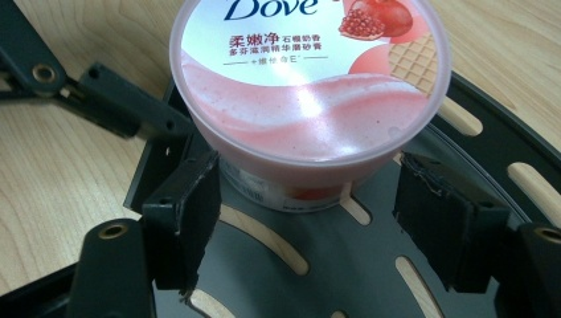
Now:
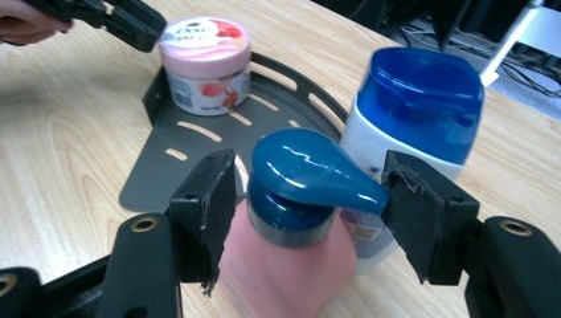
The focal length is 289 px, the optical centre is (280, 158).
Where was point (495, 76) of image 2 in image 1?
out of view
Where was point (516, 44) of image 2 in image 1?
out of view
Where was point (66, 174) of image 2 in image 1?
out of view
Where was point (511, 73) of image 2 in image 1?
out of view
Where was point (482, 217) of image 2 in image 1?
out of view
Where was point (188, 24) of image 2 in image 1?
out of view
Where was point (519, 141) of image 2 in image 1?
out of view
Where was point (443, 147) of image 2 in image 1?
out of view
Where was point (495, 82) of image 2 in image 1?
out of view
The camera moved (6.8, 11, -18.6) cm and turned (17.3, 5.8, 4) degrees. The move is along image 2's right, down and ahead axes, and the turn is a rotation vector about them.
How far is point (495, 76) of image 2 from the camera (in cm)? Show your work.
In image 1: out of view, so can't triangulate
Depth by eye ≈ 148.2 cm
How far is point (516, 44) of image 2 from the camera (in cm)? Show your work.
In image 1: out of view, so can't triangulate
Depth by eye ≈ 161.3 cm
